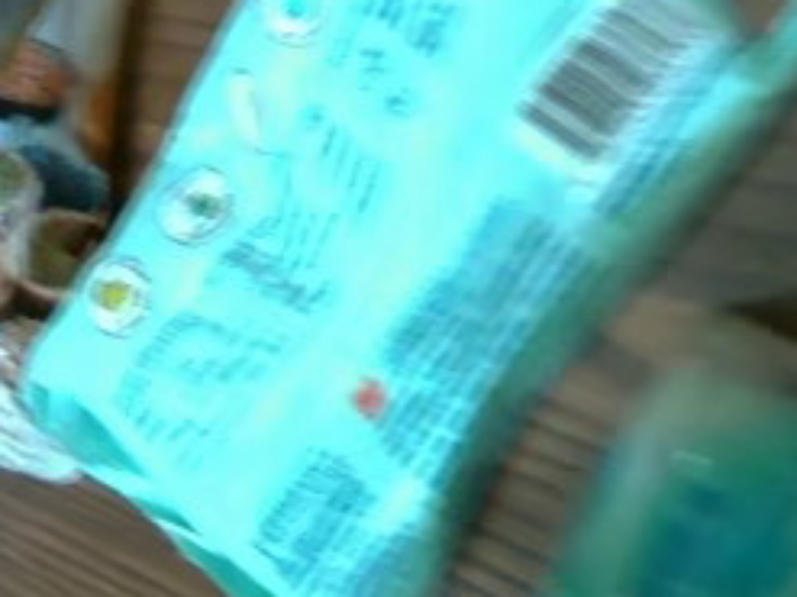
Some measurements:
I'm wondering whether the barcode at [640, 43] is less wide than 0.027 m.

Yes.

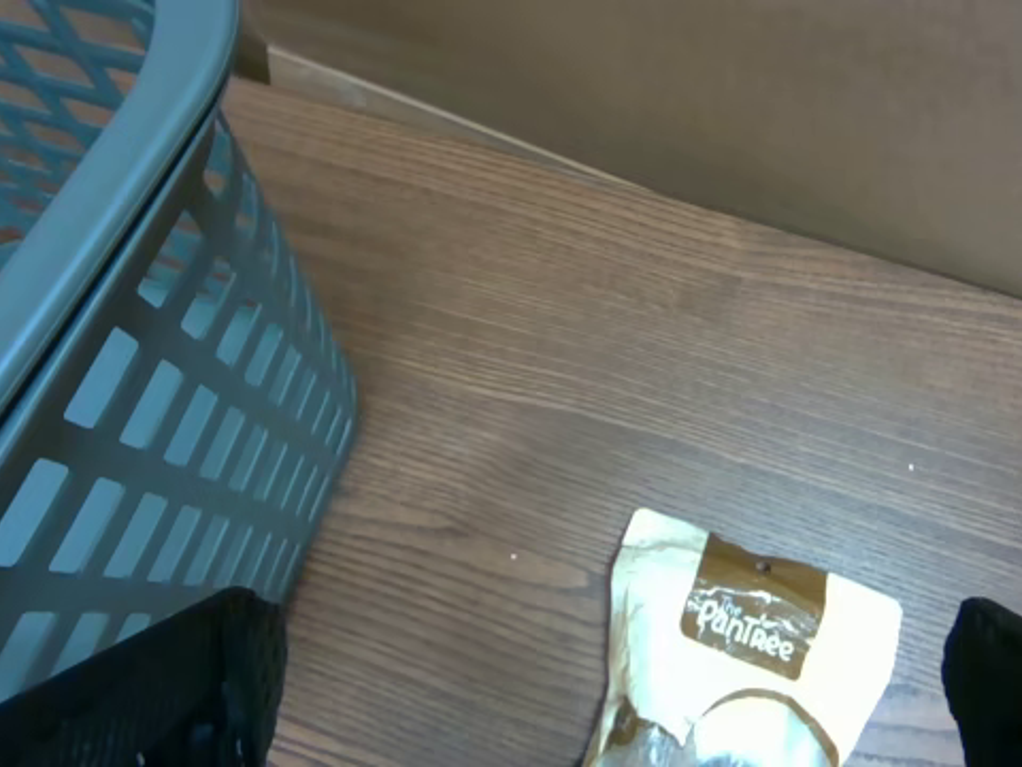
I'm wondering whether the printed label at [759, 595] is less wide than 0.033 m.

No.

